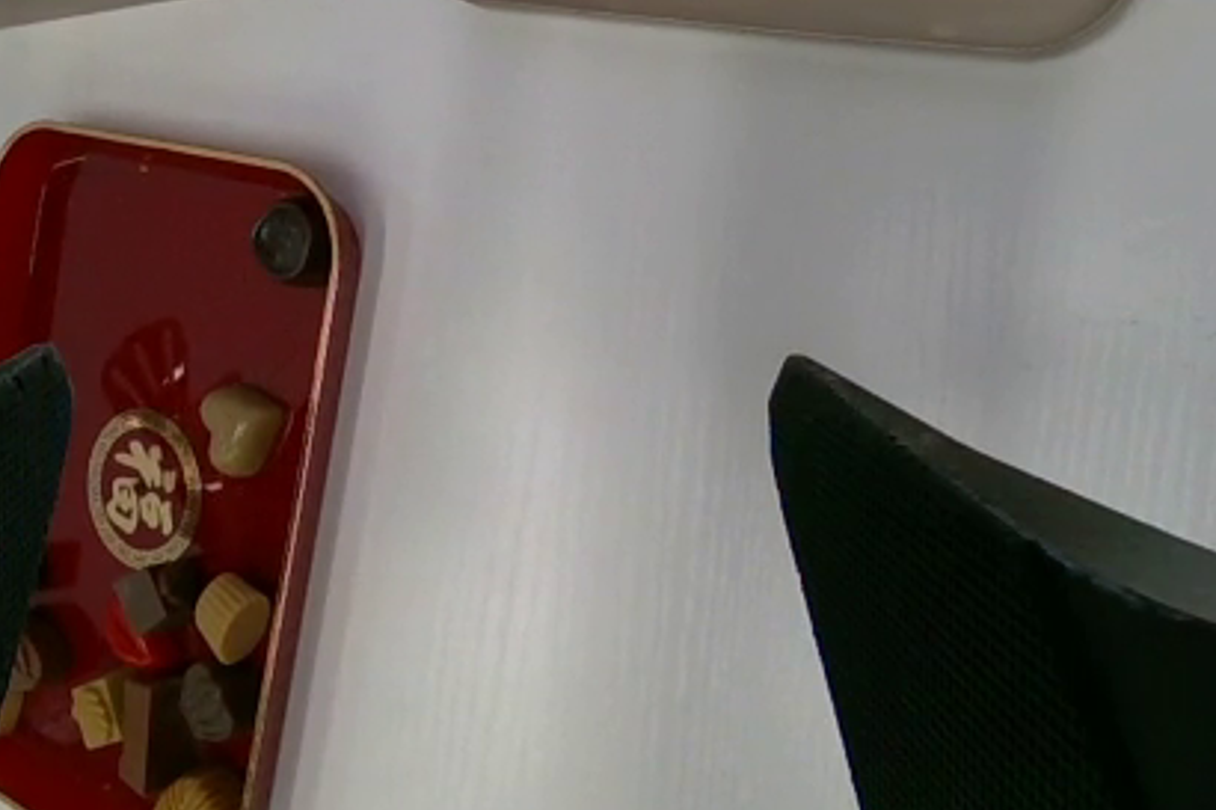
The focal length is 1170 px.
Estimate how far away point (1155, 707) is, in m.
0.070
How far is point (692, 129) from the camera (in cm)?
30.9
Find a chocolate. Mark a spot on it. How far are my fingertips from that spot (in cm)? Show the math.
Where the fingertips would meet: at (415, 379), depth ≈ 14.9 cm
Chocolate: at (217, 692), depth ≈ 35.7 cm
Forward = object depth − fingertip depth = 35.7 − 14.9 = 20.8 cm
Right of the fingertips ≈ -6.5 cm
Down from the fingertips ≈ 12.2 cm
Total distance = √(forward² + right² + down²) = √(20.8² + (-6.5)² + 12.2²) = 25.0 cm
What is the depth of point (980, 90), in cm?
27.2
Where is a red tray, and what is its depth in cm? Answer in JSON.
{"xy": [120, 262], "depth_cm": 41.5}
